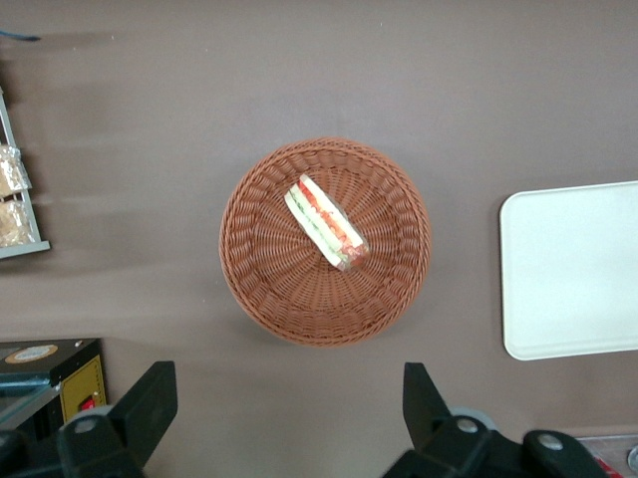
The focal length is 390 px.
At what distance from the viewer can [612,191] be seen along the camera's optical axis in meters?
0.578

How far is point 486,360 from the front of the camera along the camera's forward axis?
61.6cm

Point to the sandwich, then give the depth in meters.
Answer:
(327,221), 0.486 meters

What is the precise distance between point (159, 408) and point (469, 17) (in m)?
0.622

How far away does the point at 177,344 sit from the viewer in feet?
2.009

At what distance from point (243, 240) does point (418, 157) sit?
0.935 feet

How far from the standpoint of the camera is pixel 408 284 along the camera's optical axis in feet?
1.797

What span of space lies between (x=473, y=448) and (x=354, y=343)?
1.530 feet

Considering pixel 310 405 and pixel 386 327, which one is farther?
pixel 310 405

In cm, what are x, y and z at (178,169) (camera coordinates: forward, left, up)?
(57.6, 21.3, 11.1)

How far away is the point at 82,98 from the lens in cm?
56.2

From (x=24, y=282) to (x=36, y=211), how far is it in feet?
0.375

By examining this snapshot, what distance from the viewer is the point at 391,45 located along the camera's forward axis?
0.552m

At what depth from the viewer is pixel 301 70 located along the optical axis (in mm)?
556

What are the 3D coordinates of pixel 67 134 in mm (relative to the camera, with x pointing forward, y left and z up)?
(569, 377, 162)

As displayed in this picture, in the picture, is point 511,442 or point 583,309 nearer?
point 511,442

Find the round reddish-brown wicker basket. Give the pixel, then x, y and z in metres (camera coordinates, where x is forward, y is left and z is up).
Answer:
(239, 250), at (0.559, 0.118, -0.009)

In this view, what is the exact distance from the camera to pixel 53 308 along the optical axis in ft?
1.984

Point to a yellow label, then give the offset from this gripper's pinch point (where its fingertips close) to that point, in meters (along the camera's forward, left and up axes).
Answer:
(83, 386), offset (0.390, 0.332, -0.154)

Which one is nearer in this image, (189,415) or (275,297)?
(275,297)

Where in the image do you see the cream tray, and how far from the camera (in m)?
(574,269), 0.594 m
